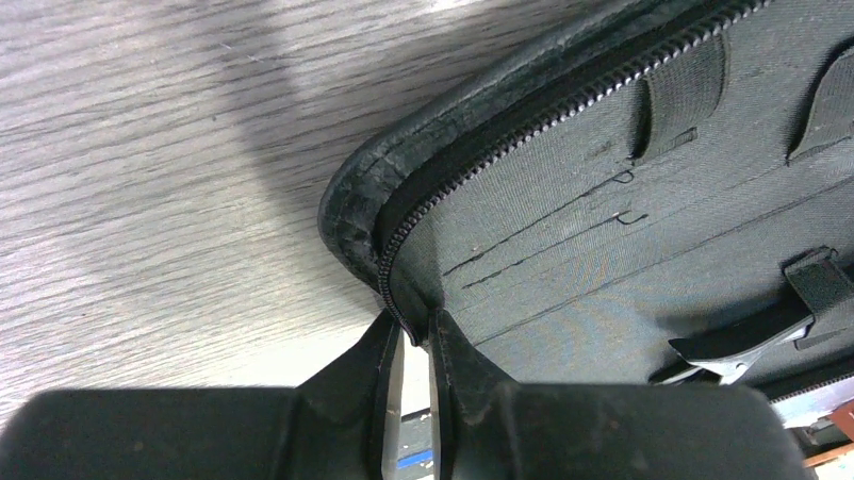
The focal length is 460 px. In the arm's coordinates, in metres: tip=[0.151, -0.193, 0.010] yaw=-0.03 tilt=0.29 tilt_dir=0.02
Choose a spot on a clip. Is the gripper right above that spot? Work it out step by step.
Clip: at (732, 354)
Spot straight below the gripper: (411, 313)
Error right in the image ≈ 0.141 m
Error up in the image ≈ -0.057 m
Image right, in the arm's axes = (cos(yaw), sin(yaw)) = (cos(-0.03), sin(-0.03)) = (1.000, -0.030)
Image up, in the arm's axes = (-sin(yaw), cos(yaw)) = (0.030, 1.000)
Move = error right · image right + error up · image up = 0.141 · (1.000, -0.030) + (-0.057) · (0.030, 1.000) = (0.139, -0.061) m
New position = tip + move = (0.151, -0.193) + (0.139, -0.061) = (0.290, -0.254) m
Length of the move = √(0.139² + (-0.061)²) = 0.152 m
Lined up (within 0.02 m)? 0.152 ≥ 0.02, so no
